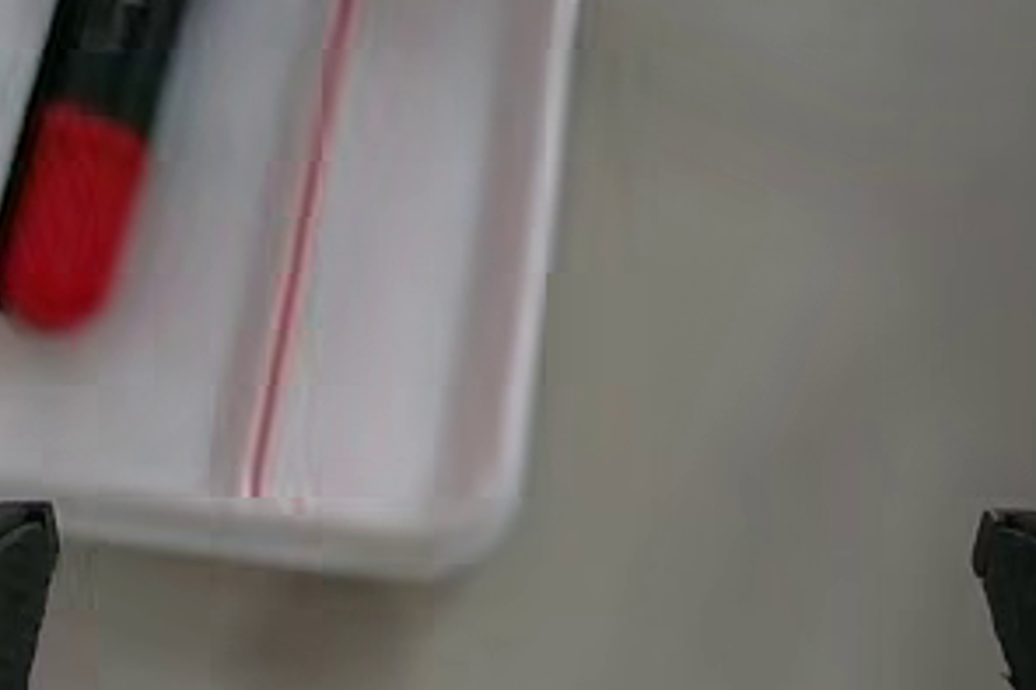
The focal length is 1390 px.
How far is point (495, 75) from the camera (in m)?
0.232
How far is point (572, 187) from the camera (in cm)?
22.1
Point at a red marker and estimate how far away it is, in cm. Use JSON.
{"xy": [113, 22], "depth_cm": 22.6}
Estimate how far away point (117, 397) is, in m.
0.212
